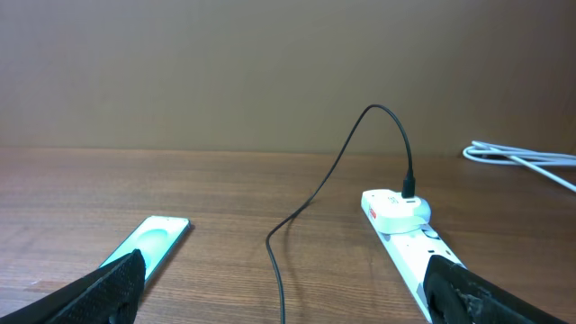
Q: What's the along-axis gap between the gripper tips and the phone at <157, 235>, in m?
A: 0.237 m along the approach axis.
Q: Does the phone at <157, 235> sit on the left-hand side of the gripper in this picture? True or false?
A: True
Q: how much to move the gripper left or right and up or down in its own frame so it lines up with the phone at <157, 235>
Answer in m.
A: Move 0.171 m to the left and 0.178 m down.
